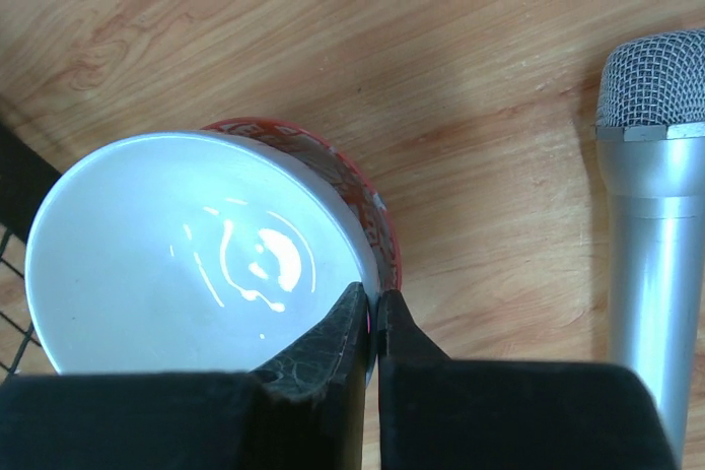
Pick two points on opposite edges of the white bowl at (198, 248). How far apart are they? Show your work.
Physical span ≈ 11.0 cm
Opposite edges: (26, 254), (369, 248)
Span in pixels = √((369 - 26)² + (254 - 248)²) = 343 px
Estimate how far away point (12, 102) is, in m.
0.255
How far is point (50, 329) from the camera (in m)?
0.146
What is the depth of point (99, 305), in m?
0.158
